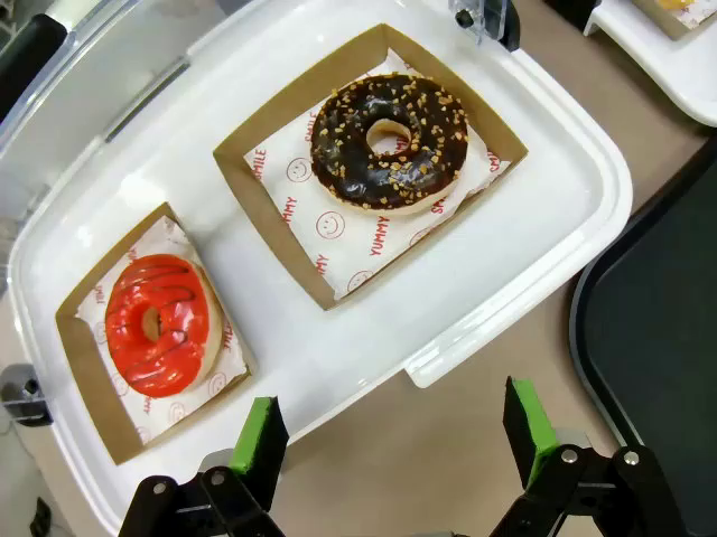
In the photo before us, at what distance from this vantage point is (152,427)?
0.849ft

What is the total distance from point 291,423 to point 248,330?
0.214 ft

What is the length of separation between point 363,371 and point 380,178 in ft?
0.360

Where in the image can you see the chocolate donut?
(391, 139)

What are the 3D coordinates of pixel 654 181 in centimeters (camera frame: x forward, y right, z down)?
(21.5, 19.7, -6.2)

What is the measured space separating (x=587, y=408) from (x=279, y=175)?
24.5 centimetres

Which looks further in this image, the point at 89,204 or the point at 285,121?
the point at 89,204

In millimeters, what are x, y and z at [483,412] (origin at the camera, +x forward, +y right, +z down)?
(222, 73, 81)

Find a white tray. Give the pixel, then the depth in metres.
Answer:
(538,224), 0.222 metres

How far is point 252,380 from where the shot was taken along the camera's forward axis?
246mm

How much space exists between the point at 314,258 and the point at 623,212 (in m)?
0.187

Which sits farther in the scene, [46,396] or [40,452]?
[40,452]

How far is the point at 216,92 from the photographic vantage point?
0.288 m

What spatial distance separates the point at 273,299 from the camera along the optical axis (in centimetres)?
25.2

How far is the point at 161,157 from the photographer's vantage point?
29.1 centimetres

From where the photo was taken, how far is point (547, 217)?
8.70 inches

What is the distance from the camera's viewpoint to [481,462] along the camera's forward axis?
218mm

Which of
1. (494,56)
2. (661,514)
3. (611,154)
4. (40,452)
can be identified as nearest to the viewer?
(661,514)

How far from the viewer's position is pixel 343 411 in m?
0.238

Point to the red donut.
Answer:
[158, 324]
